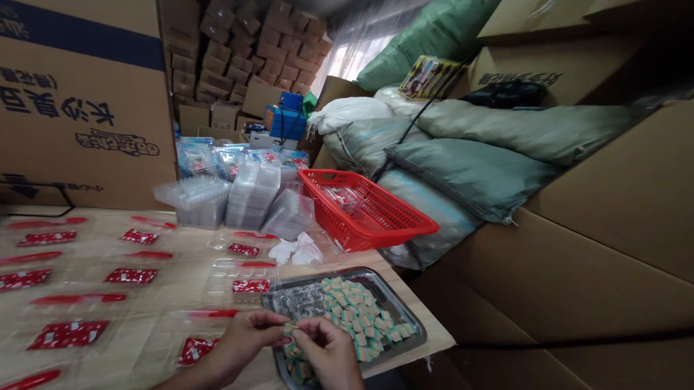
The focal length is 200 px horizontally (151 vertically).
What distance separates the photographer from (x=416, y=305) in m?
0.526

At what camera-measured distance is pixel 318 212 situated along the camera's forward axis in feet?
2.206

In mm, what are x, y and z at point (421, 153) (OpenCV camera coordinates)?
(247, -196, 798)

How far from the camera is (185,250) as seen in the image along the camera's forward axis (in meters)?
0.392

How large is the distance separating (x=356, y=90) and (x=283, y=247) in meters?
1.267

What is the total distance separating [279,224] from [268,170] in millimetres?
201

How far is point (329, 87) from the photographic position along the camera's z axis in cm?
128.5

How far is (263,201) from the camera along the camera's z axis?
18.51 inches

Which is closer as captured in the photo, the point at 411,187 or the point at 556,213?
the point at 556,213

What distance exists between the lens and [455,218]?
29.51 inches

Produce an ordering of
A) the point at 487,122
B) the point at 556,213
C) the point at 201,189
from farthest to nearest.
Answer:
the point at 487,122
the point at 556,213
the point at 201,189

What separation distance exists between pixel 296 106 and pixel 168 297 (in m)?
1.771

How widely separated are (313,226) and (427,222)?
356 mm

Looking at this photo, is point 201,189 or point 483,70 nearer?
point 201,189

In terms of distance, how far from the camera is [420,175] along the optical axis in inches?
33.26

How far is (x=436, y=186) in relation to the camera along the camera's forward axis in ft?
2.596

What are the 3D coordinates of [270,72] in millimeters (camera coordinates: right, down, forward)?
(-1207, -2581, 2979)

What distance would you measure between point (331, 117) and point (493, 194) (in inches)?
36.66

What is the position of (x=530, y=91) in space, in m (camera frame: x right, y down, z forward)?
(0.578, -0.453, 0.837)

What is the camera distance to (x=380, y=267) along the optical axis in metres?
0.590

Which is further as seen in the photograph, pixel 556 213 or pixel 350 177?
pixel 350 177

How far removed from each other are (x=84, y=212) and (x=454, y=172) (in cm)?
105.9

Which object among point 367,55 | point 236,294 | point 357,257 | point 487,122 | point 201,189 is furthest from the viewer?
point 367,55
